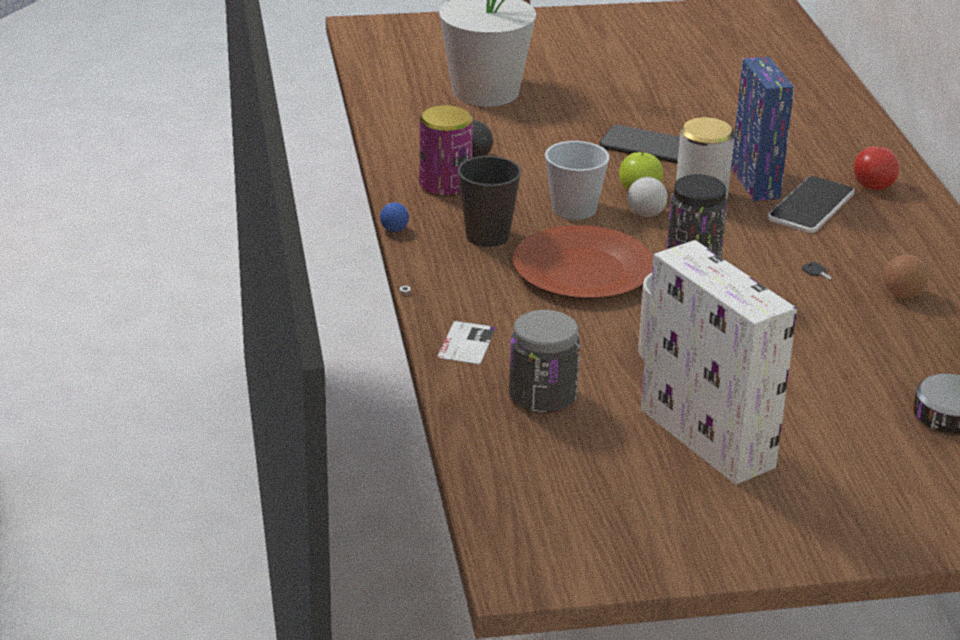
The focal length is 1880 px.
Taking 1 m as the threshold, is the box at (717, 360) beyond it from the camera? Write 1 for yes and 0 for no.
1
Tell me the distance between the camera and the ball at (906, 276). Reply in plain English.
The ball at (906, 276) has a depth from the camera of 2.40 m.
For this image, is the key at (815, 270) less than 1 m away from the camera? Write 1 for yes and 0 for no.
0
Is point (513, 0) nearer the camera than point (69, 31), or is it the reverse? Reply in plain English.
In the comparison between point (513, 0) and point (69, 31), the closer to the camera is point (513, 0).
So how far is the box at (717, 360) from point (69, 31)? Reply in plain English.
From the box at (717, 360) to point (69, 31) it is 3.11 m.
